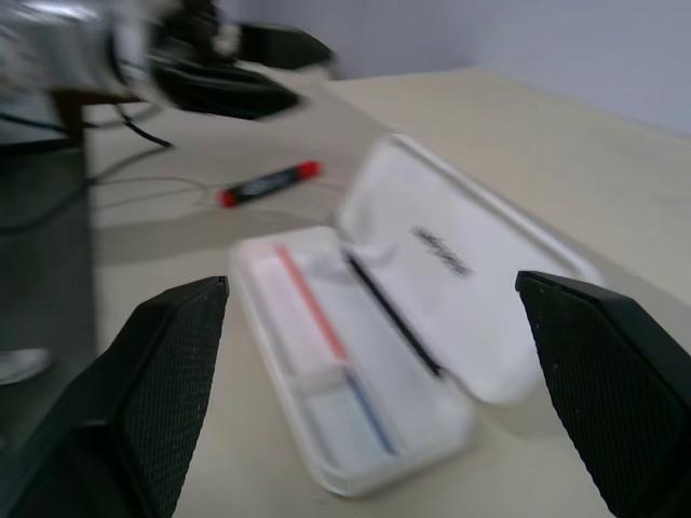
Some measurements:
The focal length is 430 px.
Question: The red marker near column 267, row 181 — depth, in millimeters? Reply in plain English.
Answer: About 448 mm.

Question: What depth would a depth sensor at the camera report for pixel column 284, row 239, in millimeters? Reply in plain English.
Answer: 374 mm, roughly.

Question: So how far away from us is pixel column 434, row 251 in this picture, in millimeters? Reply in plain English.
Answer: That's 285 mm.

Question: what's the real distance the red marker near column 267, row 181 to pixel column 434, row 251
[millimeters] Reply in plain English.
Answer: Straight line: 228 mm.

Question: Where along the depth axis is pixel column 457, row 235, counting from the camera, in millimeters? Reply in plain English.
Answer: Maybe 272 mm.

